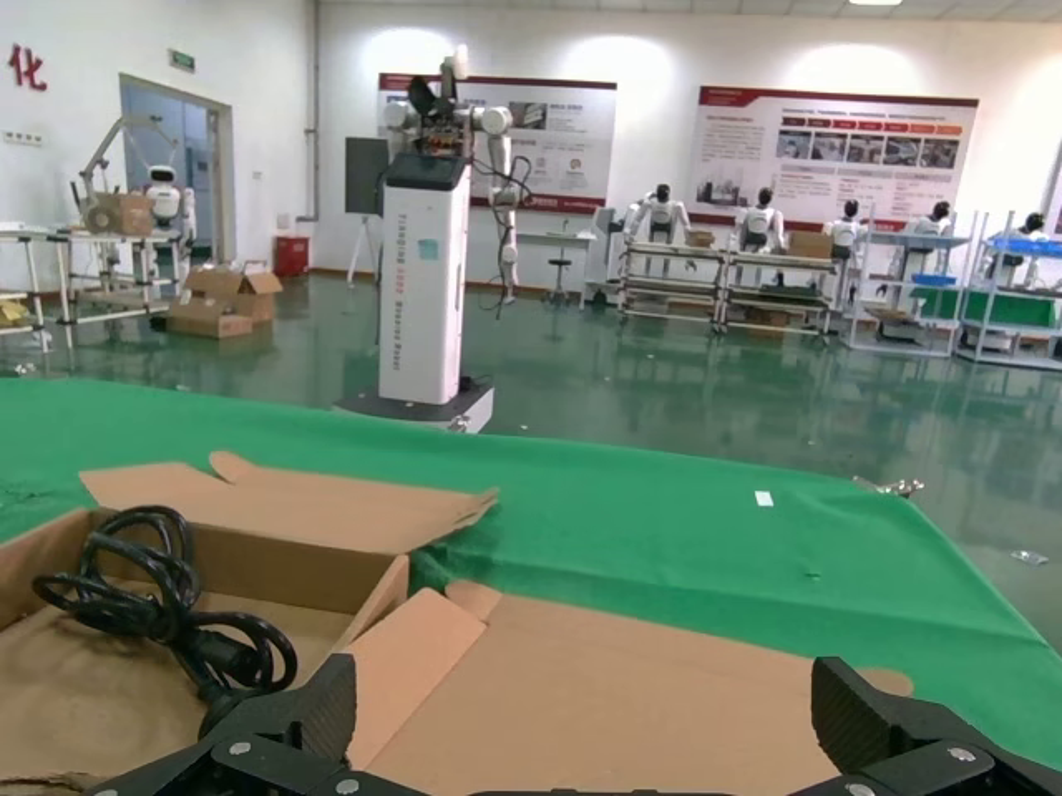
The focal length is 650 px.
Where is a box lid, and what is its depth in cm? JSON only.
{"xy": [286, 504], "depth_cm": 60.2}
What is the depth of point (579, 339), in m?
5.169
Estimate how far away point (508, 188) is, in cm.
265.9
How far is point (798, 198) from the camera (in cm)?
623.4
